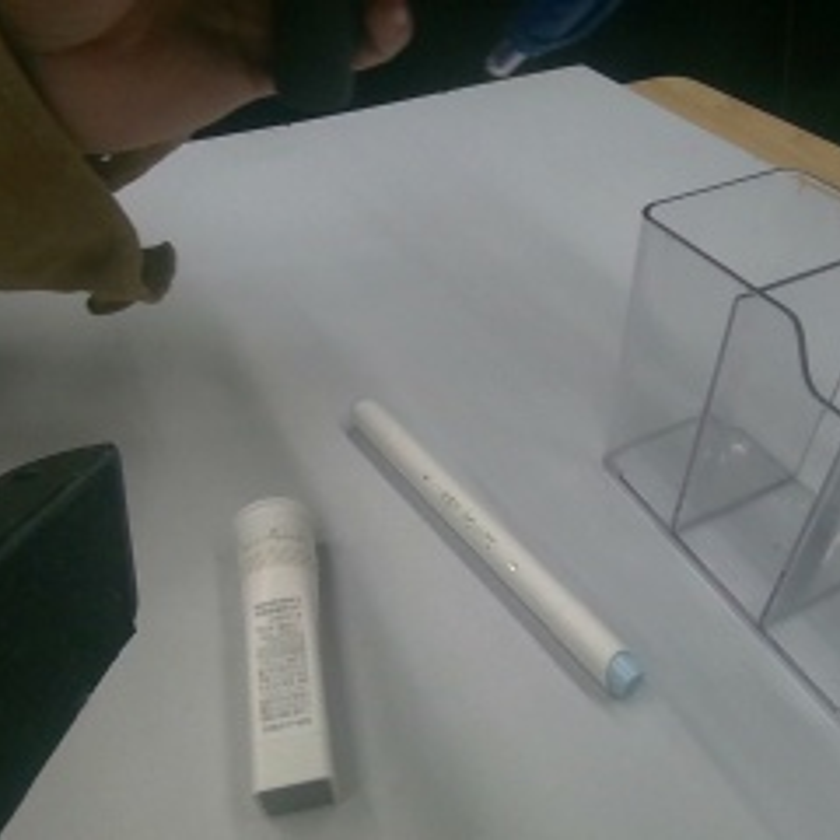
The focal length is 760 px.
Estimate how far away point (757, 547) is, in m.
0.22
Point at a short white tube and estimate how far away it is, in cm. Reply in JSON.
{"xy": [281, 645], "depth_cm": 20.6}
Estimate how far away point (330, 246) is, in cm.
41.0
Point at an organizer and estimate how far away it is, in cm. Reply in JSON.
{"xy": [775, 435], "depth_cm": 19.7}
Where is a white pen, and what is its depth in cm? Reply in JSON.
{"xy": [484, 533], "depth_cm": 24.7}
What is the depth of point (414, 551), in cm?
25.7
